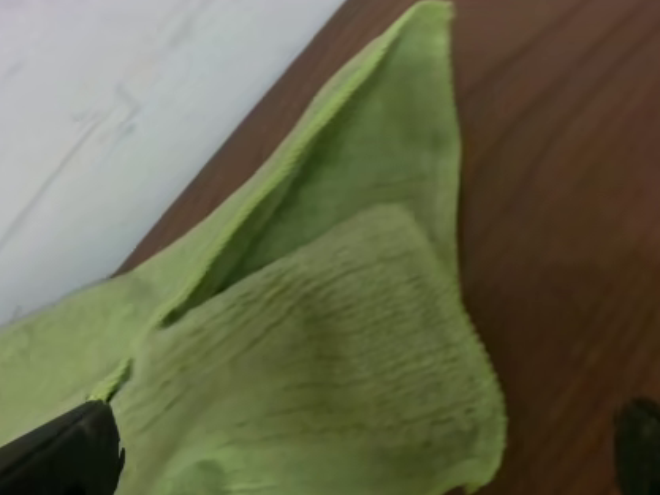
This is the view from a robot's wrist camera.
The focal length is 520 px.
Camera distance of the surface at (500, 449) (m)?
Around 0.139 meters.

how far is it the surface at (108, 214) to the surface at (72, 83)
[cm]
Around 6.5 centimeters.

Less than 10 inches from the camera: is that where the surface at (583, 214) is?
Yes.

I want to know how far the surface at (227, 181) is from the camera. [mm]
Around 256 millimeters.

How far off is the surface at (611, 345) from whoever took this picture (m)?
Around 0.138 meters.

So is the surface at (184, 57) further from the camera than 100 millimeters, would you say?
Yes.

